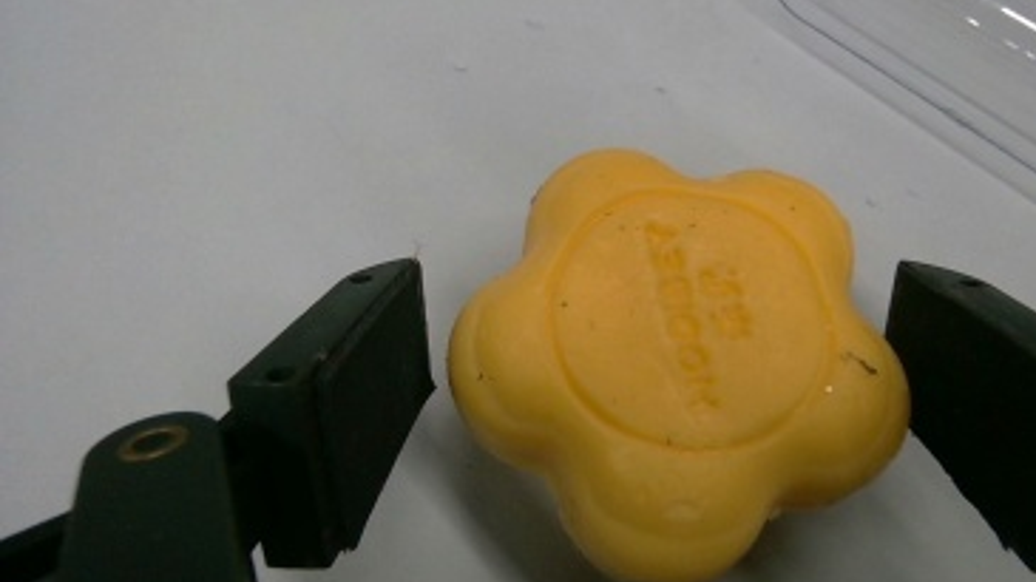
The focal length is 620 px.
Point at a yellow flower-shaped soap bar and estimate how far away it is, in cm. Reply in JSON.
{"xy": [676, 381], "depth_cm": 8.0}
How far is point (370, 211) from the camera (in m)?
0.13
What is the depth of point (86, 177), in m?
0.13
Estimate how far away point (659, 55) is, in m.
0.15
